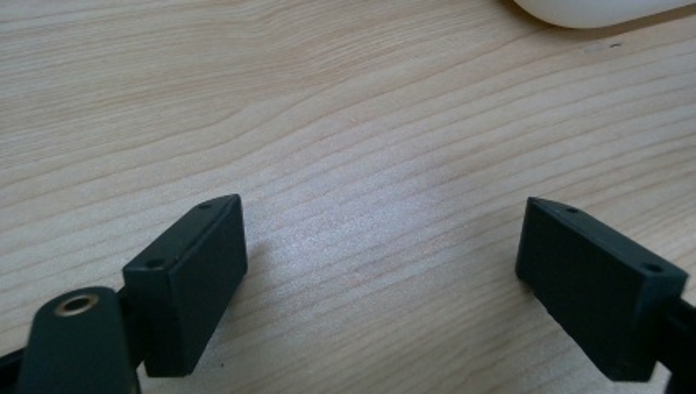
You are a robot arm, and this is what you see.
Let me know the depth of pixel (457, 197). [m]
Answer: approximately 0.114 m
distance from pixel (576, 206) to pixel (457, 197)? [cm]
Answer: approximately 3.8 cm
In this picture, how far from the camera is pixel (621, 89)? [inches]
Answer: approximately 5.4 in
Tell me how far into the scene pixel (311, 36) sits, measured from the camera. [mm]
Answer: approximately 150 mm
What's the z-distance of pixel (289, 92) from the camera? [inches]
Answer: approximately 5.3 in
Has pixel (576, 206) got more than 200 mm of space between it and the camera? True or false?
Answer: false
